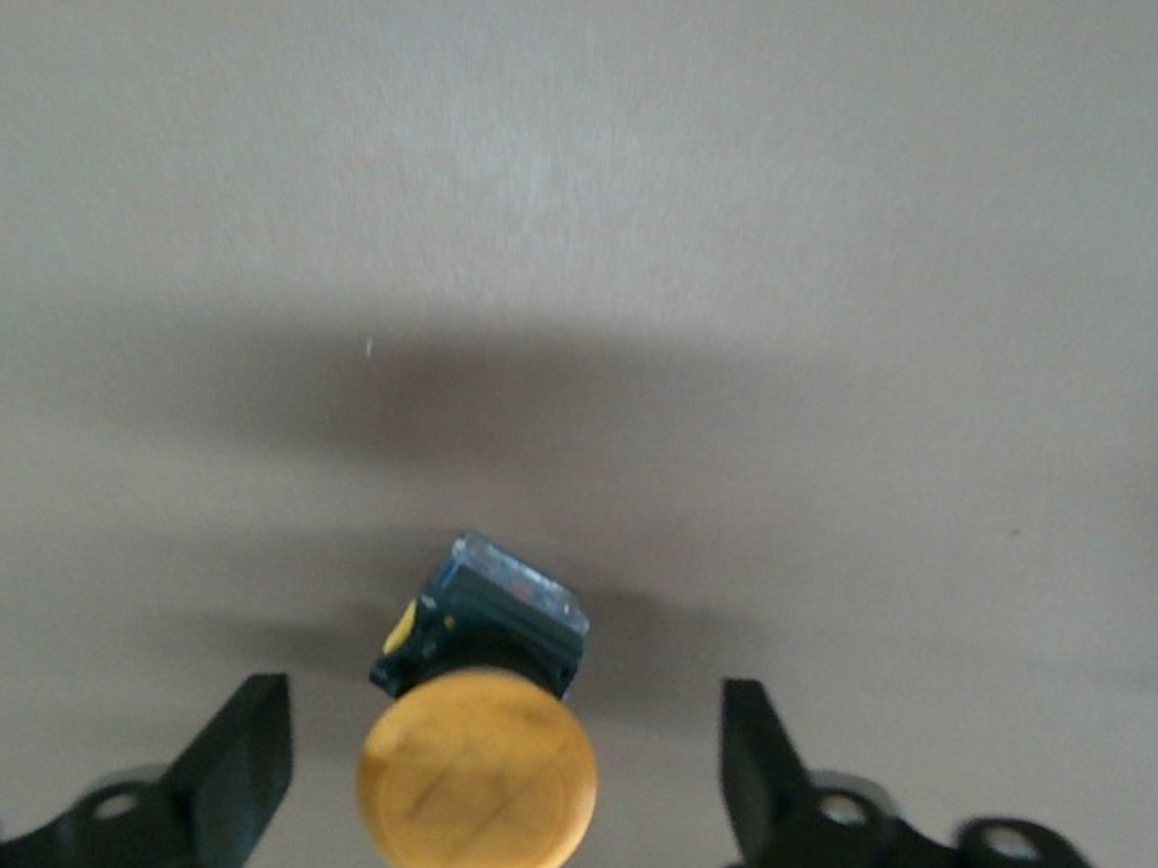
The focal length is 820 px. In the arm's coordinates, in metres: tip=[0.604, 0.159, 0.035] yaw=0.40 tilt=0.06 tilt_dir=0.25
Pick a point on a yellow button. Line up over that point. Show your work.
Yellow button: at (475, 778)
Spot straight below the gripper: (514, 707)
Error right in the image ≈ -0.006 m
Error up in the image ≈ 0.008 m, ignoring height (the point only appears below the landing spot because of the viewpoint)
Image right, in the arm's axes = (cos(yaw), sin(yaw)) = (cos(0.40), sin(0.40)) = (0.921, 0.389)
Image up, in the arm's axes = (-sin(yaw), cos(yaw)) = (-0.389, 0.921)
Move = error right × image right + error up × image up = -0.006 × (0.921, 0.389) + 0.008 × (-0.389, 0.921) = (-0.009, 0.005) m
Goal = tip + move = (0.604, 0.159) + (-0.009, 0.005) = (0.595, 0.164) m
Distance to move = √((-0.009)² + 0.005²) = 0.010 m
Lined up to begin with (within 0.02 m)? 0.010 < 0.02, so yes
